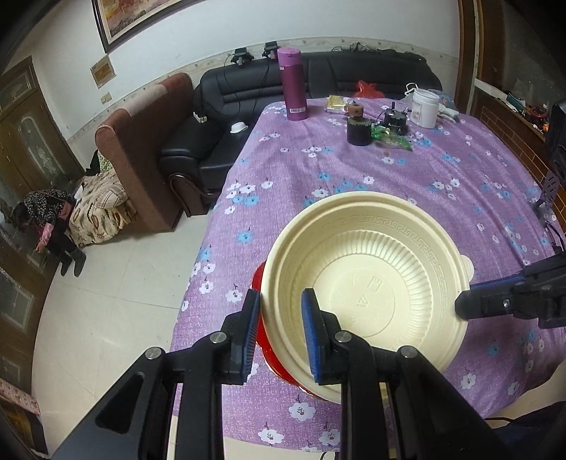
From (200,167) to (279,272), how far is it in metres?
1.249

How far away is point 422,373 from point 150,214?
158.8 cm

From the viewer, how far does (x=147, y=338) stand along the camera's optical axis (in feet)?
3.313

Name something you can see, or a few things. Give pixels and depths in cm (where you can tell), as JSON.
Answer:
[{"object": "black sofa", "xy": [248, 106], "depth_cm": 134.0}, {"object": "purple flask", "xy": [294, 85], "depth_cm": 49.0}, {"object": "purple flowered cloth", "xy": [389, 170], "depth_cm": 38.3}, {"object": "black jar", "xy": [359, 131], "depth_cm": 42.3}, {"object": "brown armchair", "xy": [142, 152], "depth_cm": 102.7}, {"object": "red plate", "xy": [257, 283]}]

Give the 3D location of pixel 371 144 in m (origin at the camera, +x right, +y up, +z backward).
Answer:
(0.211, 0.220, -0.447)

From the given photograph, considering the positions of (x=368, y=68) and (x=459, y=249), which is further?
(x=368, y=68)

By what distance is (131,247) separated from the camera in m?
1.461

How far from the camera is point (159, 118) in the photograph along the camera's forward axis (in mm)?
1108

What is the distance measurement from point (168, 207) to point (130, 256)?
534 millimetres

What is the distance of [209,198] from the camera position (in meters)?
1.434

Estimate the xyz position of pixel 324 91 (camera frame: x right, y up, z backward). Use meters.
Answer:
(0.292, 1.016, -1.237)

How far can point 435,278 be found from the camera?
0.455 feet

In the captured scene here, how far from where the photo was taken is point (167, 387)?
2.20 inches

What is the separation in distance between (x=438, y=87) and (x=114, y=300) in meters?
2.918

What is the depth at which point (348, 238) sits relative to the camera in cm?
17.0

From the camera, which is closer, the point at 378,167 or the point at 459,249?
the point at 459,249

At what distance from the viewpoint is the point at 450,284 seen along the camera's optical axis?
0.406ft

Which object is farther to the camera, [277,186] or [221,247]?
[277,186]
